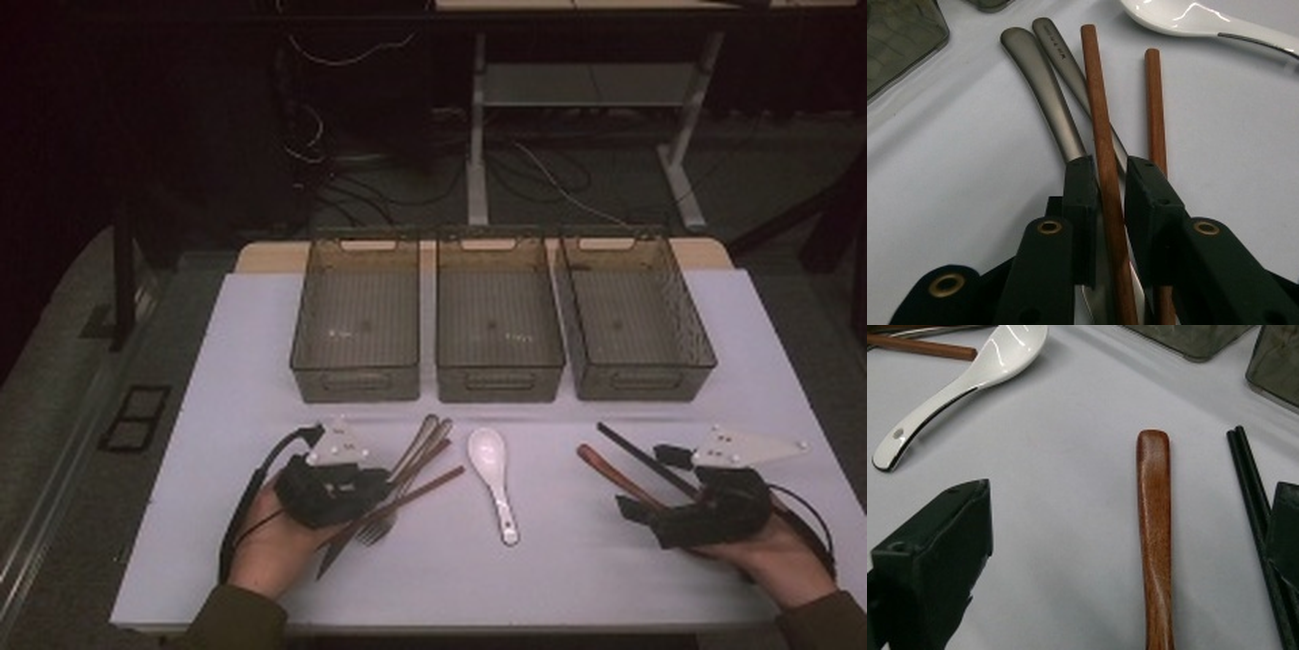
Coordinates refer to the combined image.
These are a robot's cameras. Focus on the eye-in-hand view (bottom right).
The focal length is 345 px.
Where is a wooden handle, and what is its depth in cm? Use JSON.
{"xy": [1155, 511], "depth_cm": 14.3}
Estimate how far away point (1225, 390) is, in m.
0.19
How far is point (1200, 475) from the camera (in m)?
0.16
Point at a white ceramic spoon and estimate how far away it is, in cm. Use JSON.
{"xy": [973, 368], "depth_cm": 21.1}
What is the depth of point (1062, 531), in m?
0.15
